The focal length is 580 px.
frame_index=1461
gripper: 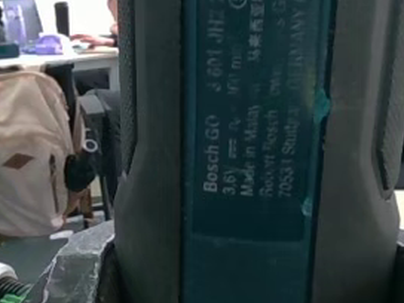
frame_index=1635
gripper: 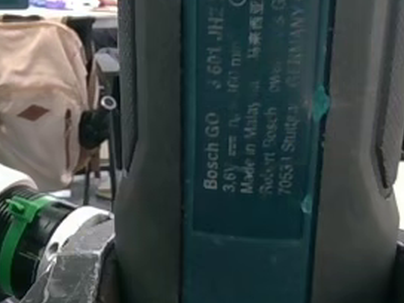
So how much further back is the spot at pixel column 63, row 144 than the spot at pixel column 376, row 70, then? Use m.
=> 1.215
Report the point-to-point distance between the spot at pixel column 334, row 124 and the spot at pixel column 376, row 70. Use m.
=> 0.007
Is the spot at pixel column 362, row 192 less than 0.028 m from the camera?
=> No.
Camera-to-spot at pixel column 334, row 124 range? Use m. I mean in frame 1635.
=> 0.064
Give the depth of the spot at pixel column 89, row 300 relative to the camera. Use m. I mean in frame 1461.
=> 0.066
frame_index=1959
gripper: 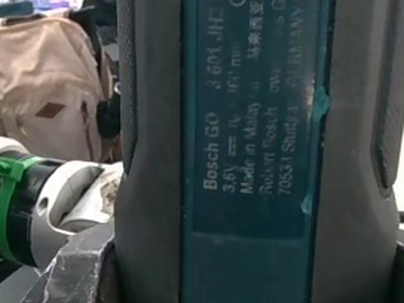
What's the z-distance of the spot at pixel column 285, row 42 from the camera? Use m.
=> 0.061
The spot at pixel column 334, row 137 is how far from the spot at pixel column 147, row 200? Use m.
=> 0.022
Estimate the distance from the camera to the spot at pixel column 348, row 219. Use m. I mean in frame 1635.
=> 0.068
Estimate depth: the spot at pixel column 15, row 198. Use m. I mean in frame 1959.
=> 0.274
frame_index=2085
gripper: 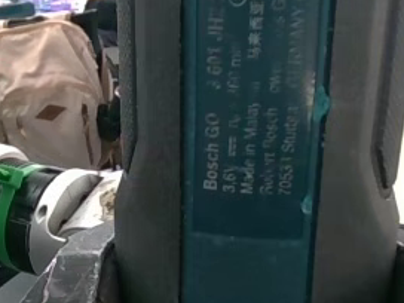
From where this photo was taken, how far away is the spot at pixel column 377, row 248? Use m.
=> 0.070
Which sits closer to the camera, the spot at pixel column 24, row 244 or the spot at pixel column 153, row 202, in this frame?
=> spot at pixel column 153, row 202
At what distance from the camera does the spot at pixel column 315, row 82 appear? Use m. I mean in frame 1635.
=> 0.063
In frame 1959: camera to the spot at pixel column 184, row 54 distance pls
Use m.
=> 0.063
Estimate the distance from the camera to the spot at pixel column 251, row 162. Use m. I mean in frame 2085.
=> 0.064
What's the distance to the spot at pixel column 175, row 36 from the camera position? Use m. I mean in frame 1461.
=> 0.062
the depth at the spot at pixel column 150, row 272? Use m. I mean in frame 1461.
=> 0.070
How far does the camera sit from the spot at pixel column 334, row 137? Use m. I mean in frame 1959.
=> 0.063
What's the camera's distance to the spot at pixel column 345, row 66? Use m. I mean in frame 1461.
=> 0.061
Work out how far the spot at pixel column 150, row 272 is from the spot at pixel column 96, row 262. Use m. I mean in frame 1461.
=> 0.008
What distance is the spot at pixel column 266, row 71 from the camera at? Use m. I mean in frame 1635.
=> 0.063
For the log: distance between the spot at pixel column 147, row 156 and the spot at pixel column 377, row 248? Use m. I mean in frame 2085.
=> 0.030
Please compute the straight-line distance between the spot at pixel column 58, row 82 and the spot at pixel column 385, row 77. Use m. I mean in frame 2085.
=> 1.208
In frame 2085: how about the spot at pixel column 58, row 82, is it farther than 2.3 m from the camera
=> No.
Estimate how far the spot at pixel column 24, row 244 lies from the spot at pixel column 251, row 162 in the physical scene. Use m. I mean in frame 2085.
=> 0.220
